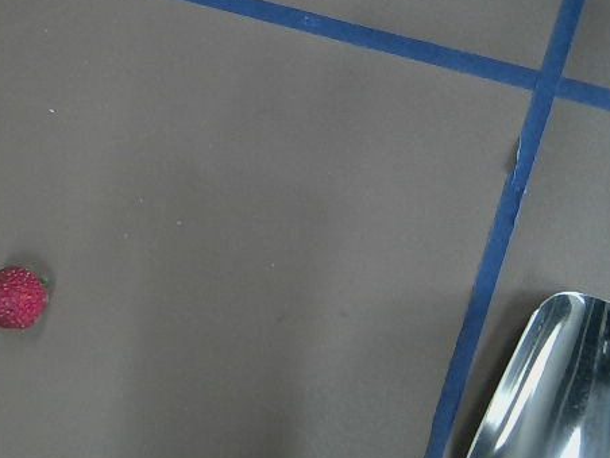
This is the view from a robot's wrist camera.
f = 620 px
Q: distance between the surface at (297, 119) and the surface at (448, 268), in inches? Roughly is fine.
4 in.
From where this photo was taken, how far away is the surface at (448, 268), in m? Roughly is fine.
0.32 m.
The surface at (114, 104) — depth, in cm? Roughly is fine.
32 cm.
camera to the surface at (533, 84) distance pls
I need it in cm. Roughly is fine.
31 cm.
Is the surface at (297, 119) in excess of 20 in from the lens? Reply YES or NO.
NO.
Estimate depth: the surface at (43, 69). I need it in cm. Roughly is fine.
32 cm.
